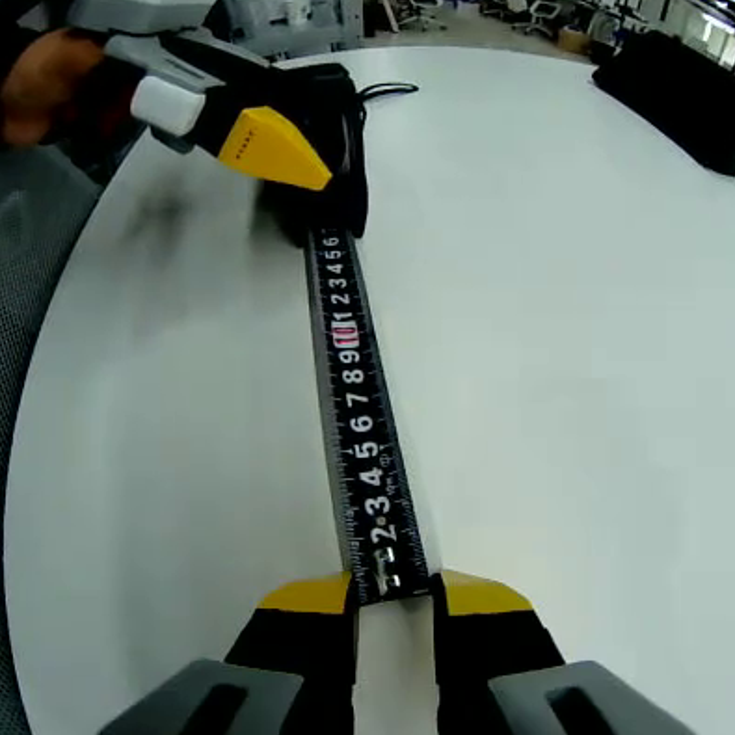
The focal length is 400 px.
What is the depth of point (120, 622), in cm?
11.5
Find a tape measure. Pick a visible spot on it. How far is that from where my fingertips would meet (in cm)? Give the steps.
Where the fingertips would meet: pixel (395, 568), depth ≈ 12.5 cm
Tape measure: pixel (371, 490), depth ≈ 12.8 cm
Ahead = object depth - fingertip depth = 12.8 - 12.5 = 0.3 cm
Right of the fingertips ≈ -0.8 cm
Down from the fingertips ≈ -2.8 cm
Distance = √(ahead² + right² + down²) = √(0.3² + (-0.8)² + (-2.8)²) = 2.9 cm
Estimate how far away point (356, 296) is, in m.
0.17
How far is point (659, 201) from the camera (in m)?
0.23
